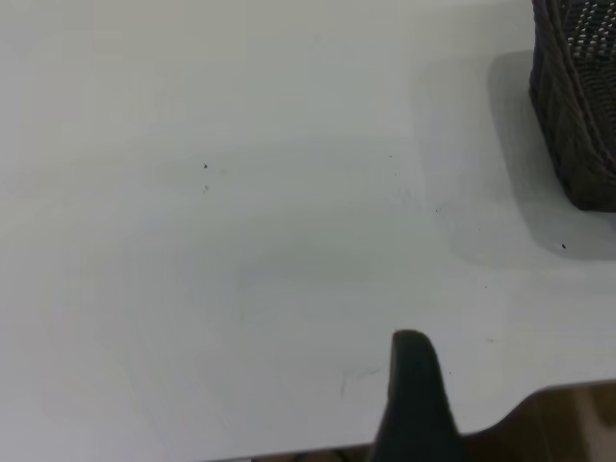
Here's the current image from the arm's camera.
(1) Point to the basket, then give the depth in mm.
Solution: (577, 105), 417 millimetres
(2) Estimate the distance from the camera to the point at (487, 280). (in mm) Reply in plain English.
Solution: Estimated at 442 millimetres.
(3) The point at (537, 333) and the point at (305, 53): which one is nearer to the camera? Reply in plain English.
Solution: The point at (537, 333), I think.
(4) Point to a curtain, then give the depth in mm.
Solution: I'd need a view that shows the curtain, and this one doesn't.
